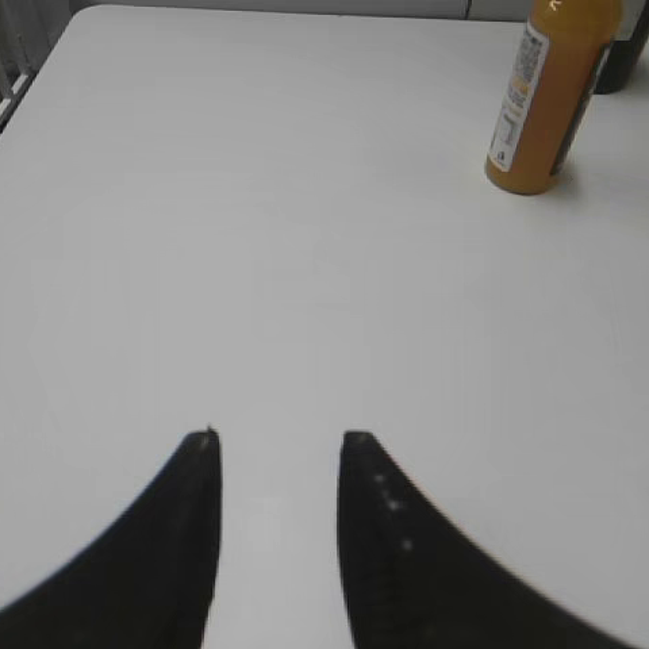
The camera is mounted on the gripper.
Prompt: Is the bottle near (568,34) leftwards compared to the claw? Reply YES or NO.
Response: NO.

Prompt: What's the approach distance from the fingertips to the bottle near (568,34)? Round it. Write numbers in words.
Response: Thirty-four centimetres.

Prompt: quick one: wrist camera frame, up or down for the fingers to point at the bottle near (568,34)
Response: Up.

